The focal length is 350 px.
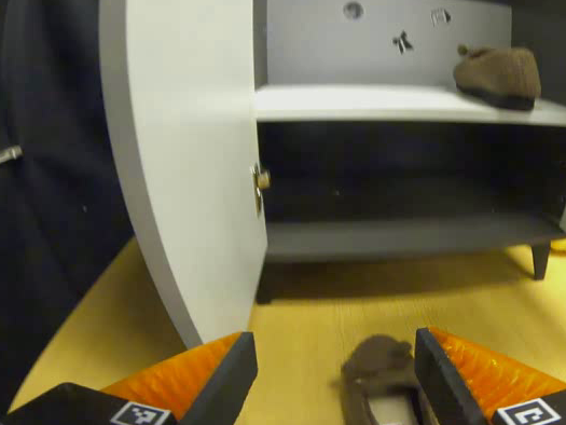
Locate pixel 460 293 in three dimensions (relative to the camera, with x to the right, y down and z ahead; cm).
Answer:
(27.8, 15.7, 48.8)

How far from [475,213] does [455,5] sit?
1.488 ft

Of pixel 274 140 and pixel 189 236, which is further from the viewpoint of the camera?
pixel 274 140

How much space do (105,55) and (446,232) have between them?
0.465 meters

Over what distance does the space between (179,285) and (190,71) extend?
15.0 cm

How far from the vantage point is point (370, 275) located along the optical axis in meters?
0.562

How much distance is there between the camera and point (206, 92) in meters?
0.229

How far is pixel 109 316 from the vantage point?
0.509 meters

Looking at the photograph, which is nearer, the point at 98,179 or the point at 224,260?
the point at 224,260

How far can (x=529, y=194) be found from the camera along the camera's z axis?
0.495 meters

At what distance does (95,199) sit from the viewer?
0.902 m

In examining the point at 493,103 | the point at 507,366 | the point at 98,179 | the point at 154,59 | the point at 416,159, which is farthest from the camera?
the point at 98,179

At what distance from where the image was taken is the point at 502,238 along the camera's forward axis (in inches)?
16.35

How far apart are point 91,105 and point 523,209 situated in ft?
3.378

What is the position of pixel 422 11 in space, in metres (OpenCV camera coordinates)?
(0.250, -0.426, 0.502)

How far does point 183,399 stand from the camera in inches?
3.83

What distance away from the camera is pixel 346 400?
353mm

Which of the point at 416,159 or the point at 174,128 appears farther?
the point at 416,159

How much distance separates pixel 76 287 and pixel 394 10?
119.5cm

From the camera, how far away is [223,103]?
26.7cm

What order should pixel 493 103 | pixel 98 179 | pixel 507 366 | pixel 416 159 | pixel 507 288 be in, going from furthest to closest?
pixel 98 179 > pixel 416 159 > pixel 507 288 > pixel 493 103 > pixel 507 366

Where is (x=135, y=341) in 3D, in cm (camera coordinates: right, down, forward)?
(-23.1, 22.7, 46.3)

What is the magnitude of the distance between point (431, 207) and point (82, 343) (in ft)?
2.037
